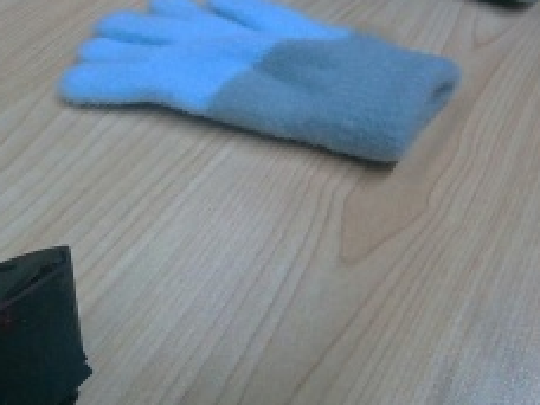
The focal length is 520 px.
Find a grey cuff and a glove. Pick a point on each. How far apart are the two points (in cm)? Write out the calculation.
Grey cuff: at (346, 95), depth ≈ 16.7 cm
Glove: at (235, 62), depth ≈ 17.9 cm
Offset in the image plane ≈ 4.0 cm
Depth offset = 17.9 - 16.7 = 1.2 cm
Total distance = √(offset in the image plane² + depth offset²) = √(4.0² + 1.2²) = 4.2 cm
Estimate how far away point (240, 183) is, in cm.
16.1
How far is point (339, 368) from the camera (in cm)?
12.3
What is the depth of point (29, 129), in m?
0.174
